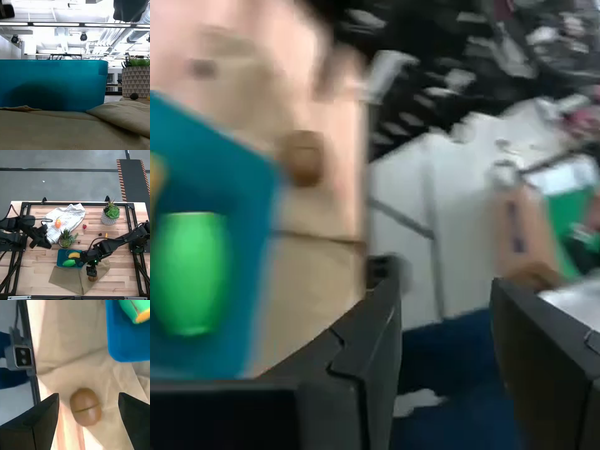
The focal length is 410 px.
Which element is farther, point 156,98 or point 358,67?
point 358,67

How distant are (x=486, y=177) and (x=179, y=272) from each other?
391.2 cm

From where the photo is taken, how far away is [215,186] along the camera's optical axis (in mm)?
387

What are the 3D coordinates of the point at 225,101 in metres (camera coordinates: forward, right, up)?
(0.452, -0.158, 0.132)

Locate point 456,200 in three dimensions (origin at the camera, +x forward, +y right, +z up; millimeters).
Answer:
(3221, 665, 196)

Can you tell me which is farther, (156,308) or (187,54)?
(187,54)

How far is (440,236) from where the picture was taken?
279.4 centimetres

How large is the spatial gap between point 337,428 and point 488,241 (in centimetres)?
354.7

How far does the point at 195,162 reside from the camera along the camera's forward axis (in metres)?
0.363

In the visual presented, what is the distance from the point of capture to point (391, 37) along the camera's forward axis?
2.288ft

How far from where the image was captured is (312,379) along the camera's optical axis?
0.192 feet

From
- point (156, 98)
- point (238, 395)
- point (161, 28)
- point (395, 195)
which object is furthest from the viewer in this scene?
point (395, 195)

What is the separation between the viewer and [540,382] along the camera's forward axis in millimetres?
72

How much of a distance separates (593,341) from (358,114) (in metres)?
0.630

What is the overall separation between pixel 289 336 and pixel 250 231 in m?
0.115

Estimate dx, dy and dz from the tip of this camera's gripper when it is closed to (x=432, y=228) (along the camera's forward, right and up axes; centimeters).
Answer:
(263.3, 37.2, -0.1)

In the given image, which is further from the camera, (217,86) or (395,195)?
(395,195)

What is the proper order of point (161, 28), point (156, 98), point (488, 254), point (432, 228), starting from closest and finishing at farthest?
point (156, 98) → point (161, 28) → point (432, 228) → point (488, 254)

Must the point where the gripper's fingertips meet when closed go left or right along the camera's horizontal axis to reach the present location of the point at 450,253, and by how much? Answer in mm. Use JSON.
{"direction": "right", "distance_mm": 519}

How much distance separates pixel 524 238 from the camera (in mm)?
3453

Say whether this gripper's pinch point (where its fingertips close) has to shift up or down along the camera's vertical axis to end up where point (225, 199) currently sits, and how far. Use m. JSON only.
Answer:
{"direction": "up", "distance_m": 0.044}

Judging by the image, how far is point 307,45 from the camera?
0.617 meters

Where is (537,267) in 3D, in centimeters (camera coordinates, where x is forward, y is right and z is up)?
(317.6, 131.9, -35.1)

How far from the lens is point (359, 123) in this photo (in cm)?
65.1

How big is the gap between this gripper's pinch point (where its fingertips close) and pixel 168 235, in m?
0.273

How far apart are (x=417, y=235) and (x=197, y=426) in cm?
254.0

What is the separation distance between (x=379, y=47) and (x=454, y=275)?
2.218 meters
